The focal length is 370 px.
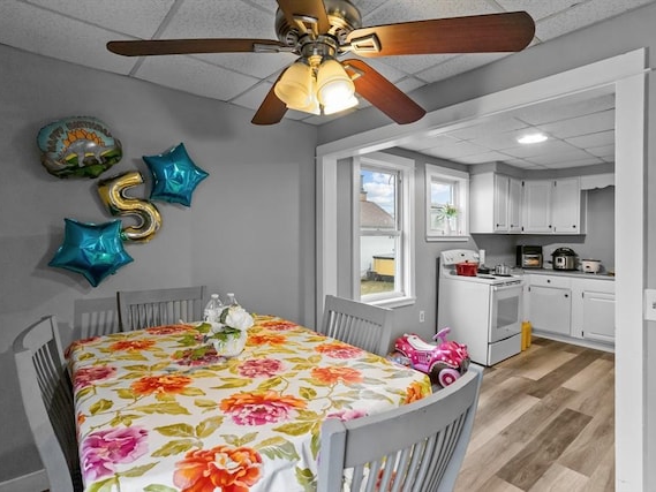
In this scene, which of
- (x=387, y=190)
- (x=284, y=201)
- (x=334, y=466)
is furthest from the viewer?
(x=387, y=190)

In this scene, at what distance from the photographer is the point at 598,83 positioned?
1.59 meters

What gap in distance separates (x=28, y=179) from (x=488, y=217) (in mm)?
4319

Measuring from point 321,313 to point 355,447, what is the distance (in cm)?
257

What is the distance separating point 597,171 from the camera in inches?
175

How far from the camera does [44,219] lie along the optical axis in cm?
207

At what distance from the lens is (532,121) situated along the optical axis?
282 centimetres

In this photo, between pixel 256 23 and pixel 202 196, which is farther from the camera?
pixel 202 196

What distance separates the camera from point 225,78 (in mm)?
2313

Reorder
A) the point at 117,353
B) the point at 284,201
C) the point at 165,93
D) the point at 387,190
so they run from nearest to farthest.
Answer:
the point at 117,353
the point at 165,93
the point at 284,201
the point at 387,190

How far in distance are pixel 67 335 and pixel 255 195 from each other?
1.50m

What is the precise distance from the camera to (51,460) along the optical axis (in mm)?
872

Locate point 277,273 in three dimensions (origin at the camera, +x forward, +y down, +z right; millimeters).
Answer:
(3000, 225, -411)

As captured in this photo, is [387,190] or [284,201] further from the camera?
[387,190]

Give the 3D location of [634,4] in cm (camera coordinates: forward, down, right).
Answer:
(148, -99, 126)

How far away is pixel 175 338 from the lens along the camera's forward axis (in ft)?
5.95

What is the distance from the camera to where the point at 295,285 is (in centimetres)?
311

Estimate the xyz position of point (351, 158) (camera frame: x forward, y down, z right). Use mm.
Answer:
(3400, -814, 217)

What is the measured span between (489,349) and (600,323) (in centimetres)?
154

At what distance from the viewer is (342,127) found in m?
3.01

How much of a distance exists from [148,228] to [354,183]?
181cm

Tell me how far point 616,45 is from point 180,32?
1.97m

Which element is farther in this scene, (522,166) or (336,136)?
(522,166)
